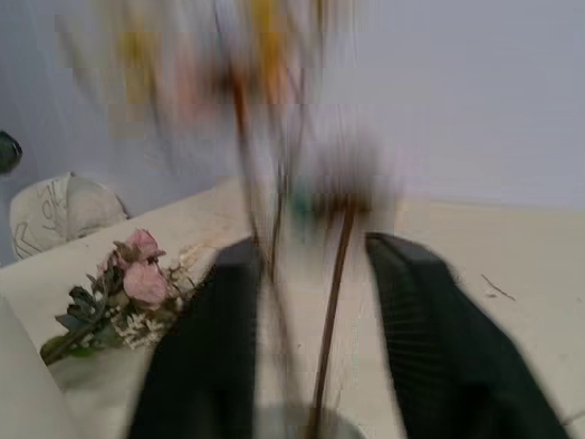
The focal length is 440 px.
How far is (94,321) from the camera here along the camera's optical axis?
0.37 meters

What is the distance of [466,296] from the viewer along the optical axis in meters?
0.07

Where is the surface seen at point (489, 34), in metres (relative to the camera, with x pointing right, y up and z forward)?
(0.258, 0.243, 0.585)

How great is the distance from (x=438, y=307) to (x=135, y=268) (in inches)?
14.55

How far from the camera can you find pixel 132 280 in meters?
0.39

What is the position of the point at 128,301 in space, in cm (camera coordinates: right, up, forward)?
(-14.6, -7.3, 38.8)

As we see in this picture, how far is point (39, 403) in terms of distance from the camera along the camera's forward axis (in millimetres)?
222

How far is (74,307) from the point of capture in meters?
0.38

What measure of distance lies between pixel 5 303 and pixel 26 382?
0.137 ft

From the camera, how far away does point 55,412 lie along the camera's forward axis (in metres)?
0.23

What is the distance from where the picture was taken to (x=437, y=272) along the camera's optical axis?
3.00 inches

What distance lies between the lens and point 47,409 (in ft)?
0.74

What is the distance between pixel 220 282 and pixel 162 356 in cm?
1.6

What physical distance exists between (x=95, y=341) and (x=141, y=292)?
0.191 feet

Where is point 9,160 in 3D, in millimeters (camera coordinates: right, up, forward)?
(-157, 33, 239)

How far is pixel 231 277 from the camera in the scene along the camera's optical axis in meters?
0.08
